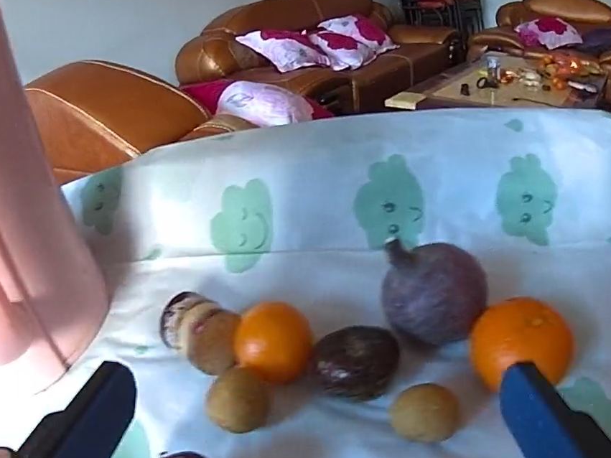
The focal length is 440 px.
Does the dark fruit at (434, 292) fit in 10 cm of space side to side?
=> yes
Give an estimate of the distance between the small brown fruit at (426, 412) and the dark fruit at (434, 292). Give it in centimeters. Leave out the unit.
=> 5.1
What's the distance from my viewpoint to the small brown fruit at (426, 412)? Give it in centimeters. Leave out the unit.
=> 15.2
